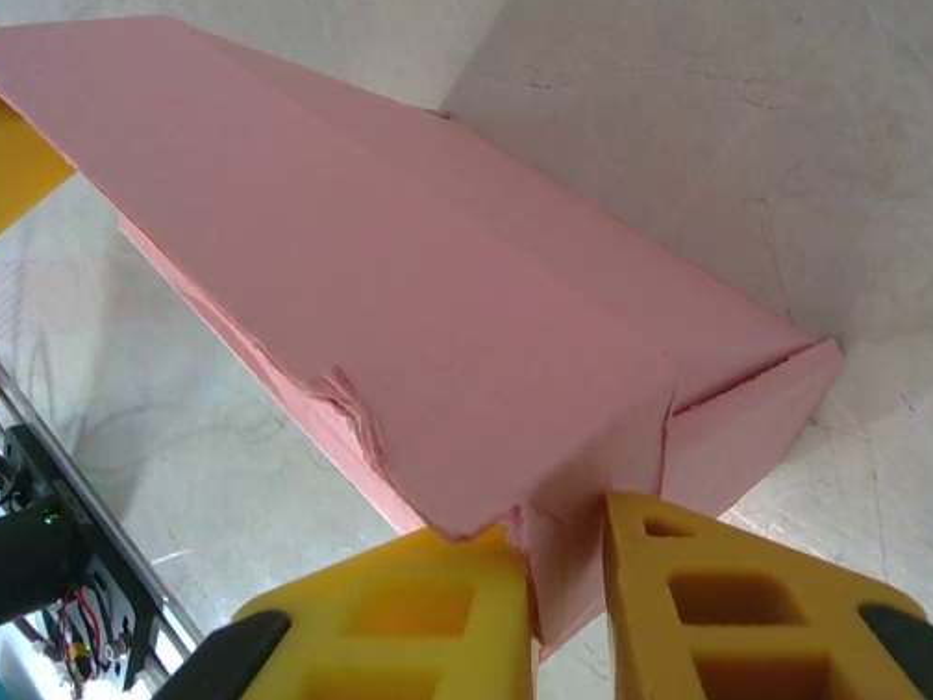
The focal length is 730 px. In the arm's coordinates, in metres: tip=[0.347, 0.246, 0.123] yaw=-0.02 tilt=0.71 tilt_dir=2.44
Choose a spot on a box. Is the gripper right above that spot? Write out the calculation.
Box: pixel (402, 313)
Going straight down, the gripper lands at: (664, 474)
Gap right in the image ~ -0.018 m
Gap up in the image ~ 0.029 m
Image right, in the arm's axes = (cos(yaw), sin(yaw)) = (cos(-0.02), sin(-0.02)) = (1.000, -0.020)
Image up, in the arm's axes = (-sin(yaw), cos(yaw)) = (0.020, 1.000)
Move = gap right * image right + gap up * image up = -0.018 * (1.000, -0.020) + 0.029 * (0.020, 1.000) = (-0.017, 0.029) m
New position = tip + move = (0.347, 0.246) + (-0.017, 0.029) = (0.330, 0.275) m
Length of the move = sqrt((-0.017)**2 + 0.029**2) = 0.034 m
Lined up (within 0.02 m)? 0.034 >= 0.02, so no
